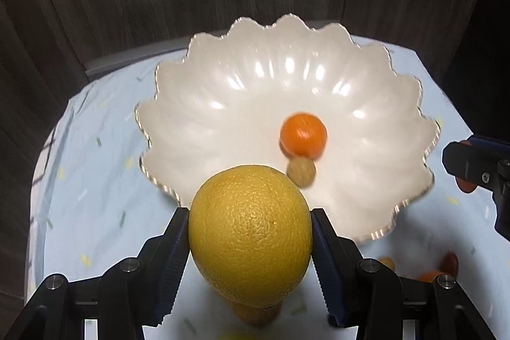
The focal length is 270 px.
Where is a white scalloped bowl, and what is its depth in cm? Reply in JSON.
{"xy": [222, 103], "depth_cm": 30.4}
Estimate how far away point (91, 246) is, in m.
0.21
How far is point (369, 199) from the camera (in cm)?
22.1
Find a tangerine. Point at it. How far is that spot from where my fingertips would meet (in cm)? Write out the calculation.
Where the fingertips would meet: pixel (248, 215), depth ~ 13.1 cm
Tangerine: pixel (302, 135), depth ~ 24.1 cm
Ahead = object depth - fingertip depth = 24.1 - 13.1 = 11.0 cm
Right of the fingertips ~ 4.9 cm
Down from the fingertips ~ -4.4 cm
Total distance = sqrt(ahead**2 + right**2 + down**2) = sqrt(11.0**2 + 4.9**2 + (-4.4)**2) = 12.8 cm
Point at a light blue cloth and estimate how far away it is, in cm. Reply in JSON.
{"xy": [95, 208], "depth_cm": 23.8}
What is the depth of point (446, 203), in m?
0.22
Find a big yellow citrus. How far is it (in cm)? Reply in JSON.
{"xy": [248, 214], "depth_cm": 9.1}
